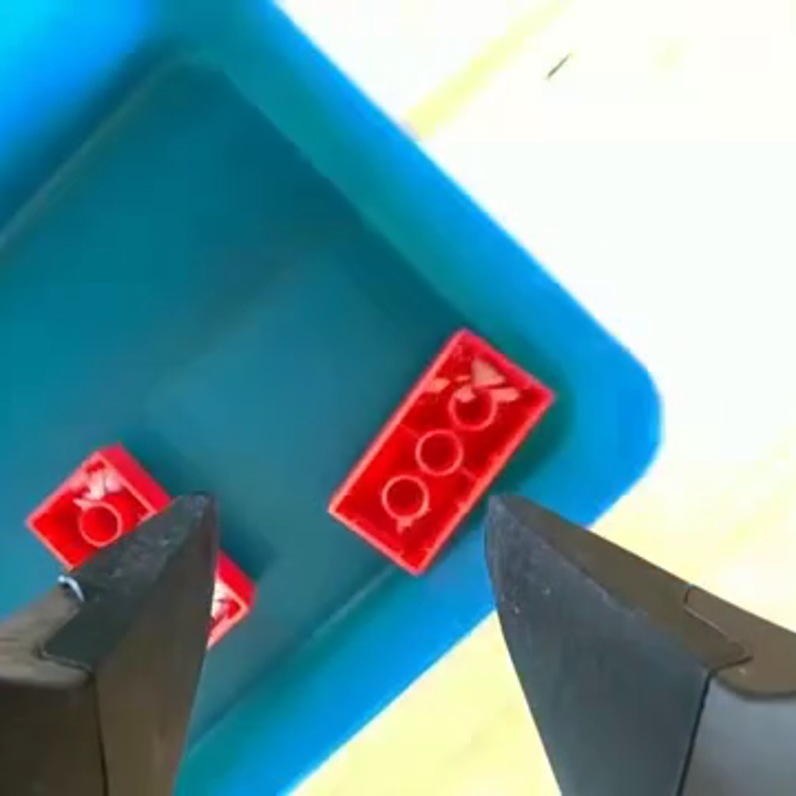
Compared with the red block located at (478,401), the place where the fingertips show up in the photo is lower.
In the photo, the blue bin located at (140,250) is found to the left of the gripper.
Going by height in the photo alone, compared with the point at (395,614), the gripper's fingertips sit higher.
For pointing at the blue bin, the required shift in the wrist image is up.
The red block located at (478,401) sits 0.108 metres from the gripper's fingertips.
